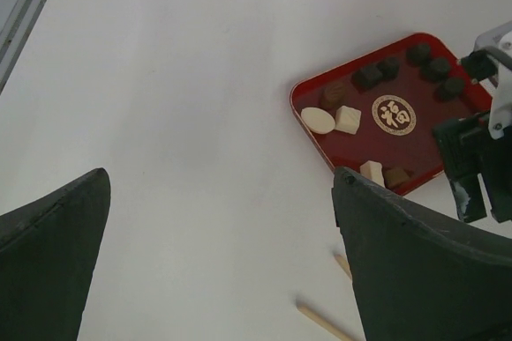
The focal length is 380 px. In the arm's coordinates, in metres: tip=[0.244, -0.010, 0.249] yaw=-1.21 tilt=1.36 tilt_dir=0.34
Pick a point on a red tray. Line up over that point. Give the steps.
Red tray: pixel (408, 151)
Where the gripper would land: (199, 263)
Error right in the image ≈ 0.240 m
Error up in the image ≈ 0.126 m
Image right, in the arm's axes = (cos(yaw), sin(yaw)) = (cos(-1.21), sin(-1.21)) = (0.353, -0.936)
Image up, in the arm's axes = (-sin(yaw), cos(yaw)) = (0.936, 0.353)
Move = error right × image right + error up × image up = 0.240 × (0.353, -0.936) + 0.126 × (0.936, 0.353) = (0.203, -0.180) m
Target = tip + move = (0.244, -0.010) + (0.203, -0.180) = (0.447, -0.190) m
Distance to move = √(0.203² + (-0.180)²) = 0.271 m
Lined up before moving (within 0.02 m)? 0.271 ≥ 0.02, so no
